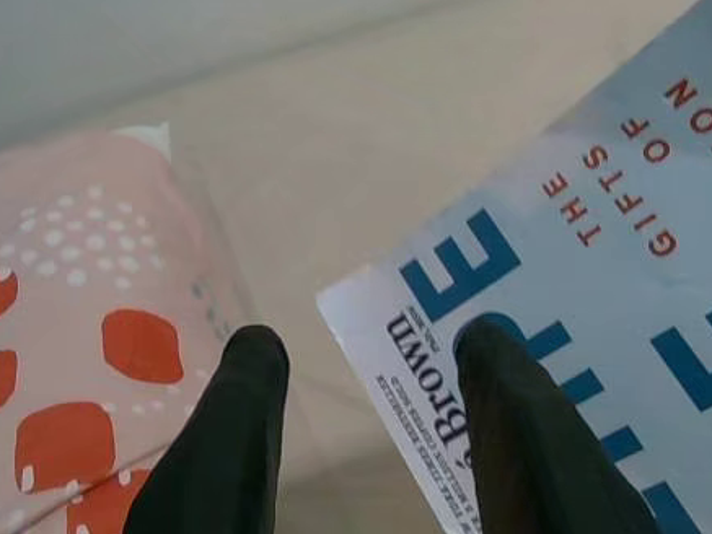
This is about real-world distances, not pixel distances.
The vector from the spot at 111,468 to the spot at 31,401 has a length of 0.064 m.
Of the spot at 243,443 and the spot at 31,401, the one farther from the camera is the spot at 31,401.
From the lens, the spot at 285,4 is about 0.842 m away.
